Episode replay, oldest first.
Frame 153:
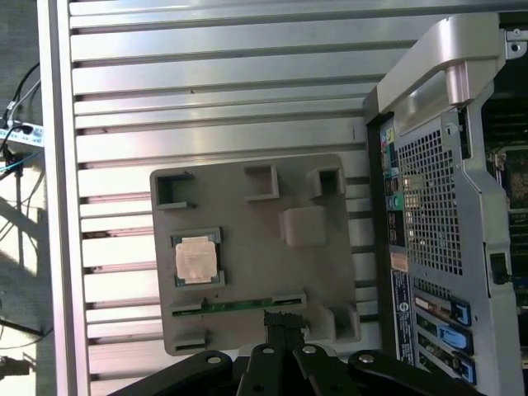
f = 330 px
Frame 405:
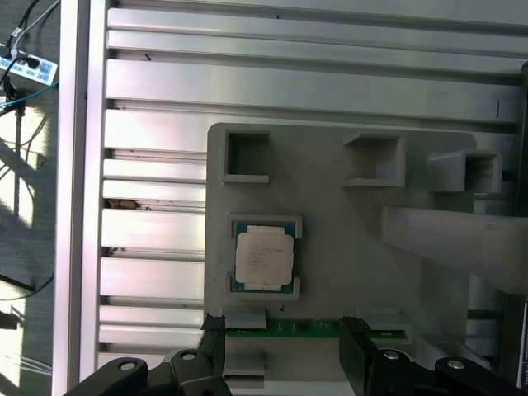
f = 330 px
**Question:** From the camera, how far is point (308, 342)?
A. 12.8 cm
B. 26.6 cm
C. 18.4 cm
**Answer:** B

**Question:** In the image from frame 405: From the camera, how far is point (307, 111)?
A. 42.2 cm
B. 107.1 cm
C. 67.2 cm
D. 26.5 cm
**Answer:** D

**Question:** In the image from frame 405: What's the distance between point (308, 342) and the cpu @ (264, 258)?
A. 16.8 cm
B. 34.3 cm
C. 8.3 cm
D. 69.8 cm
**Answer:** C

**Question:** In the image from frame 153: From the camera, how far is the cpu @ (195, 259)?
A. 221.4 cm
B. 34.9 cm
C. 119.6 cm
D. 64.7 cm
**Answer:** B

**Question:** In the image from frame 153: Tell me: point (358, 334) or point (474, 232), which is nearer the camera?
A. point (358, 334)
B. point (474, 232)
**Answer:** B

